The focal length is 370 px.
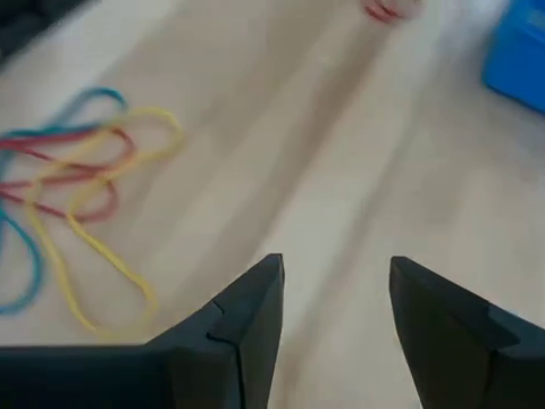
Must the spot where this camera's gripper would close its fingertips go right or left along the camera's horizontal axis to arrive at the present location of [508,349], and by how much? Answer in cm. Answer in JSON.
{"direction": "right", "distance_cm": 1.8}

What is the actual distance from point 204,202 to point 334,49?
0.505ft

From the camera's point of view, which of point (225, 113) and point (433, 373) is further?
point (225, 113)

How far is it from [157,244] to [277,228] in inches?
2.50

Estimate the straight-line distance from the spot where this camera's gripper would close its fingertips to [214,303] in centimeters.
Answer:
4.7

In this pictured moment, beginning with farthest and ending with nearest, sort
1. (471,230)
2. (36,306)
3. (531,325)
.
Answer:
1. (471,230)
2. (36,306)
3. (531,325)

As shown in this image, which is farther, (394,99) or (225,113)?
(394,99)

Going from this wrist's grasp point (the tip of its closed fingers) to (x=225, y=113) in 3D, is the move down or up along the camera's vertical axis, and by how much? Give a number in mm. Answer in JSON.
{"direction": "up", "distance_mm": 76}

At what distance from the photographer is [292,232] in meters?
0.206

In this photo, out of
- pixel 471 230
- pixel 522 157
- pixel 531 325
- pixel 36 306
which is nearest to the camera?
pixel 531 325

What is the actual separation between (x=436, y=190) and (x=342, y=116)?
0.079 metres

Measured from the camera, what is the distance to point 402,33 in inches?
11.32

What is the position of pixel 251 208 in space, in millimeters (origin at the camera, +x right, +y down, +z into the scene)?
(-11, 2, 209)

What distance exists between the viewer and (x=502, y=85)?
0.264 meters

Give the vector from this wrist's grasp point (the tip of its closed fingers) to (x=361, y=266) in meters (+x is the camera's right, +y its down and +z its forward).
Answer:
(0.030, 0.016, 0.095)

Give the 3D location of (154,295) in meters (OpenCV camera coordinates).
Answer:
(-0.057, 0.045, 0.184)

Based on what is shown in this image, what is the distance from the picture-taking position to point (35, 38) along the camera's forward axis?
23.7cm

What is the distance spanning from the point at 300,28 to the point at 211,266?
0.619 ft

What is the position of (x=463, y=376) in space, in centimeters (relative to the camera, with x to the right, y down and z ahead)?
(3.5, 3.2, 6.4)

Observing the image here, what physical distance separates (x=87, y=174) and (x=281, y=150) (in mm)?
108

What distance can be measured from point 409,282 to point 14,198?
0.195 metres

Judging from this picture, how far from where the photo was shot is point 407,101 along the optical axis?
0.258m

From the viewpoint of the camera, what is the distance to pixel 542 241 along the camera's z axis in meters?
0.225

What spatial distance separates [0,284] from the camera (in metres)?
0.178

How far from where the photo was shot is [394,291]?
9.7cm

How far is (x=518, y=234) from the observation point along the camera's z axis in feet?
0.738
